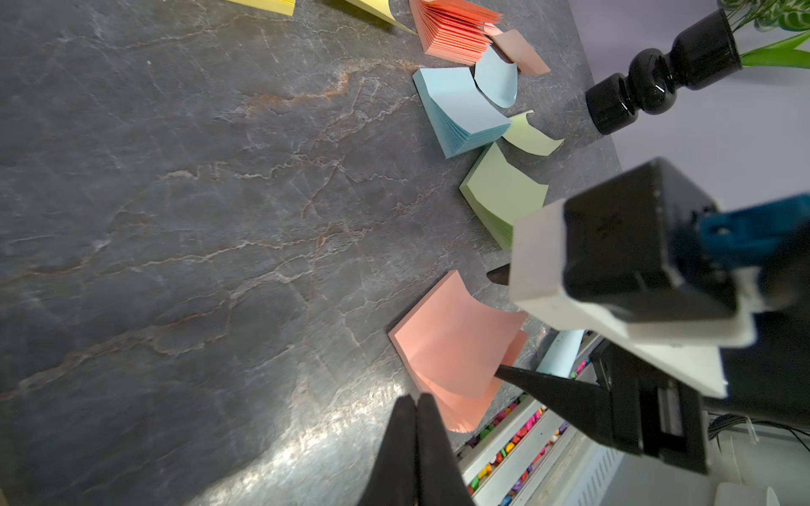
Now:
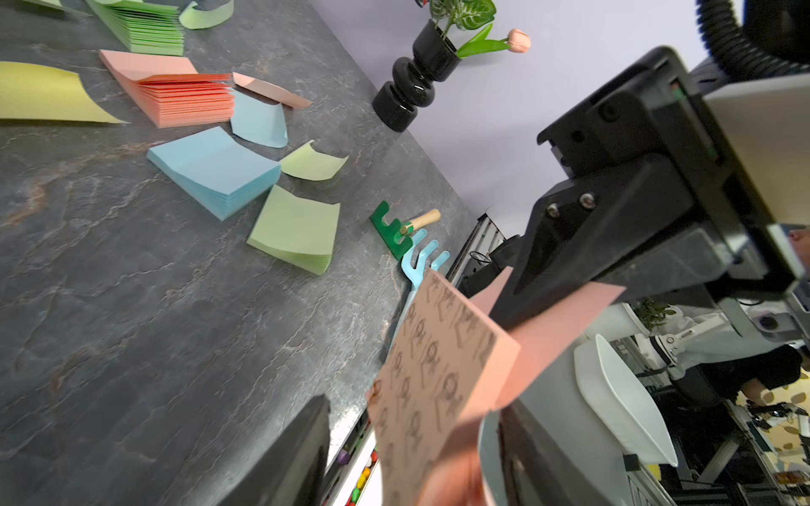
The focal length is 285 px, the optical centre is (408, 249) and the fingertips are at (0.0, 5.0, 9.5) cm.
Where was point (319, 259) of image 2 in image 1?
[509, 233]
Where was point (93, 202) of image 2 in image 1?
[371, 101]
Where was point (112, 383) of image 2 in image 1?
[350, 261]
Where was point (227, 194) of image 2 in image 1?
[469, 134]
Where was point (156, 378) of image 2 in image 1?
[374, 275]
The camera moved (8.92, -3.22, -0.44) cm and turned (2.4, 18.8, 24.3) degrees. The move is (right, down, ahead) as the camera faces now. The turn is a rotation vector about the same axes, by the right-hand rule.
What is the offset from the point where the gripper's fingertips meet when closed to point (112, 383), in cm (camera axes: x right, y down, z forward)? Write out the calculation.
Match in image 1: (350, 261)
Lens distortion: small
Without the rotation = (350, 261) rotated by (-2.4, -18.8, -24.3) degrees = (259, 322)
Disparity in x = 259 - 112 = 147 px
Pixels from centre = 259 - 408 = -149 px
Depth = (focal length * move right - pixels from centre * move ahead) / disparity = (285 * 8.92 - (-149) * (-0.44)) / 147 = (2542.2 - 65.56) / 147 = 2476.64 / 147 = 16.8 cm
Right of the camera: about -17.5 cm
Down from the camera: about 7.4 cm
Offset = (right, down, depth) - fingertips = (-17.5, 7.4, 16.8) - (0.0, 5.0, 9.5) = (-17.5, 2.4, 7.3) cm
If I closed now, would that point be between the fingertips? no
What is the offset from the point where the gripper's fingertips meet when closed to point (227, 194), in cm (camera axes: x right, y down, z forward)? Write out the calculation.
Match in image 1: (469, 134)
Lens distortion: small
Without the rotation = (469, 134) rotated by (-2.4, -18.8, -24.3) degrees = (327, 151)
Disparity in x = 327 - 227 = 100 px
Pixels from centre = 327 - 408 = -81 px
Depth = (focal length * move right - pixels from centre * move ahead) / disparity = (285 * 8.92 - (-81) * (-0.44)) / 100 = (2542.2 - 35.64) / 100 = 2506.56 / 100 = 25.1 cm
Right of the camera: about -16.0 cm
Down from the camera: about -4.5 cm
Offset = (right, down, depth) - fingertips = (-16.0, -4.5, 25.1) - (0.0, 5.0, 9.5) = (-16.0, -9.5, 15.6) cm
If I closed now, would that point be between the fingertips? no
